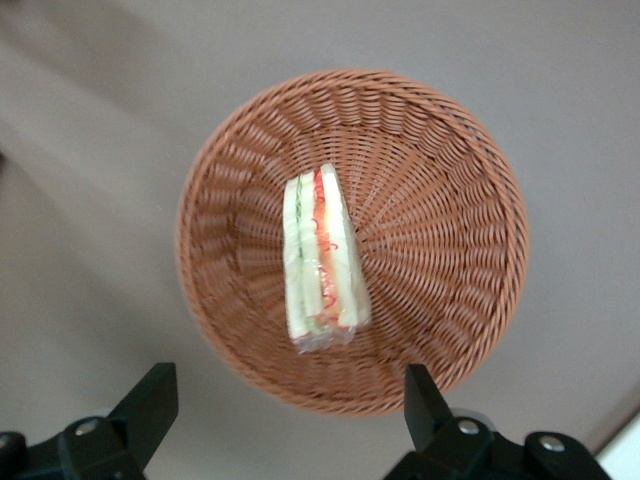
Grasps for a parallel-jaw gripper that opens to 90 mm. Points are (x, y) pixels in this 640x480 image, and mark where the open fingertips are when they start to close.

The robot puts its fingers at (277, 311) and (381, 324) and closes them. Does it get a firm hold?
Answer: Yes

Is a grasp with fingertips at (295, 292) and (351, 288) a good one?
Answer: No

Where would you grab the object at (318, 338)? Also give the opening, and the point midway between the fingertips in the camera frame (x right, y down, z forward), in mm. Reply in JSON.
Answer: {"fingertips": [[280, 297], [367, 282]], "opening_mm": 66, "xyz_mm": [0, 33, 283]}

